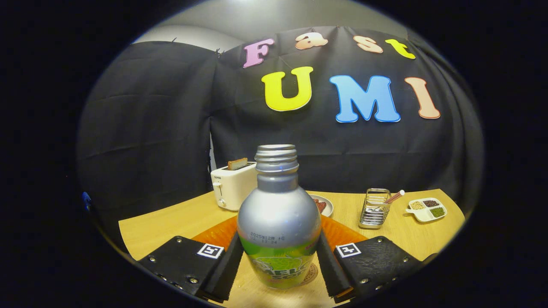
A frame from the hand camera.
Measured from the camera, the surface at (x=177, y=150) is 79.0 centimetres away.
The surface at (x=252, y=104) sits 75.6 centimetres from the camera.
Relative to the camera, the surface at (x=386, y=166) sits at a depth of 48.4 centimetres.
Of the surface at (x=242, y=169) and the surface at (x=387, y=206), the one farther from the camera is the surface at (x=242, y=169).
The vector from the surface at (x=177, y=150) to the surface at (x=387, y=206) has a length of 111.3 centimetres.
